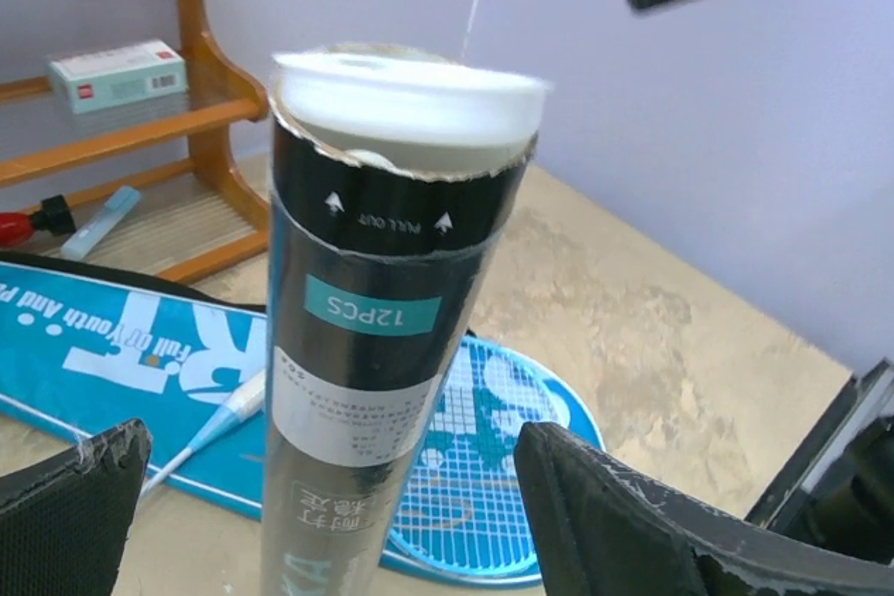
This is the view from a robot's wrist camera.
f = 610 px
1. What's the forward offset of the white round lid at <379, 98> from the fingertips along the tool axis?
Something like 3.6 centimetres.
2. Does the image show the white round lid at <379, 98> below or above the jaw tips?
The white round lid at <379, 98> appears above the jaw tips in the image.
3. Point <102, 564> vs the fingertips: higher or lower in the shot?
Point <102, 564> is lower in the shot.
